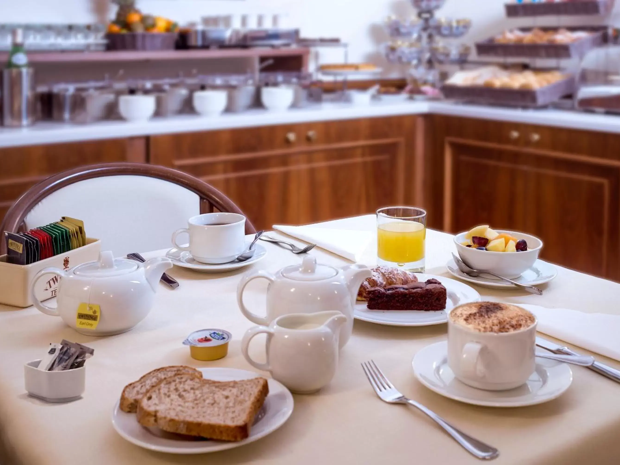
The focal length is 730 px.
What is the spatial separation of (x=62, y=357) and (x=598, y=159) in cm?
231

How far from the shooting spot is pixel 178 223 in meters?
1.62

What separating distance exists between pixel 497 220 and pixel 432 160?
44 cm

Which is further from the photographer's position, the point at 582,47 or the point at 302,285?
the point at 582,47

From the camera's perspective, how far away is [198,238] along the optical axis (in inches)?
47.2

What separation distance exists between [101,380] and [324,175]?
92.2 inches

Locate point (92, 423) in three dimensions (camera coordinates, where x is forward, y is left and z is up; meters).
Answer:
(0.72, 0.22, -0.19)

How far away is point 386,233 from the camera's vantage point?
1.19 meters

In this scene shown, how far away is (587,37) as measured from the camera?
9.72ft

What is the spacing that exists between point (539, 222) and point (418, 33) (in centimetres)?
120

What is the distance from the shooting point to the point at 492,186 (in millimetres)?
3117

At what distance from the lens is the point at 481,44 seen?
3277 mm

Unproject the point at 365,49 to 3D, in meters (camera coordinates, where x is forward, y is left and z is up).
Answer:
(3.90, -0.30, 0.98)

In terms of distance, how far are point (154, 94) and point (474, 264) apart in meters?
1.98

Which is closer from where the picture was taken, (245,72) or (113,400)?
(113,400)

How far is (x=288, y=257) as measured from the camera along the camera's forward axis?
1299 millimetres

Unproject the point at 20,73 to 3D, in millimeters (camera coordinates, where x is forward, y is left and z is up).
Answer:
(2528, 1003, 550)

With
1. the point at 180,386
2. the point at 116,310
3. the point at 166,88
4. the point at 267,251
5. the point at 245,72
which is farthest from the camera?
the point at 245,72

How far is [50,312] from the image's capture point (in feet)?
3.19

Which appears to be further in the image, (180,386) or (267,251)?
(267,251)

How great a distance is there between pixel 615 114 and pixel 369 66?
1.19 m

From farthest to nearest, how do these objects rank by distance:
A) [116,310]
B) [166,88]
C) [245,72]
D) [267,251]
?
1. [245,72]
2. [166,88]
3. [267,251]
4. [116,310]

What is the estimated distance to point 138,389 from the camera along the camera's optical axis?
74 cm
